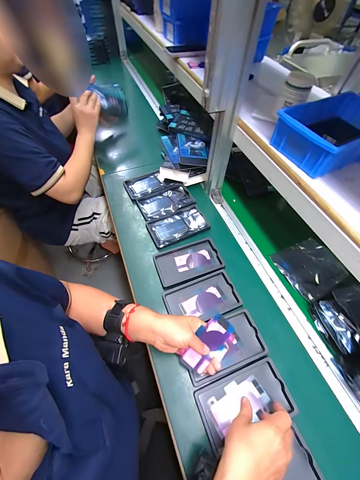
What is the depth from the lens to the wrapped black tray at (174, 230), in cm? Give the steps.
Edge pixels: (150, 237), (204, 217)
Physical size across the line of sight ~ 15.9 cm
Size in the image = sqrt((204 - 150)**2 + (237 - 217)**2) = 58 px
Focal length ~ 210 px
Depth = focal length * physical size / size in the image = 210 * 15.9 / 58 = 57.6 cm
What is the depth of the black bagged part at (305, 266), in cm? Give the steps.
Edge pixels: (284, 248), (325, 296)
Physical size across the line of sight ~ 15.8 cm
Size in the image = sqrt((325 - 284)**2 + (296 - 248)**2) = 63 px
Depth = focal length * physical size / size in the image = 210 * 15.8 / 63 = 52.7 cm
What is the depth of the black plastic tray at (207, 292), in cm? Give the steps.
Edge pixels: (168, 313), (234, 287)
Physical size across the line of sight ~ 16.0 cm
Size in the image = sqrt((234 - 168)**2 + (313 - 287)**2) = 71 px
Depth = focal length * physical size / size in the image = 210 * 16.0 / 71 = 47.3 cm
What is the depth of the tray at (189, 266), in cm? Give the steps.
Edge pixels: (157, 273), (218, 253)
Physical size across the line of sight ~ 15.8 cm
Size in the image = sqrt((218 - 157)**2 + (273 - 253)**2) = 64 px
Depth = focal length * physical size / size in the image = 210 * 15.8 / 64 = 51.8 cm
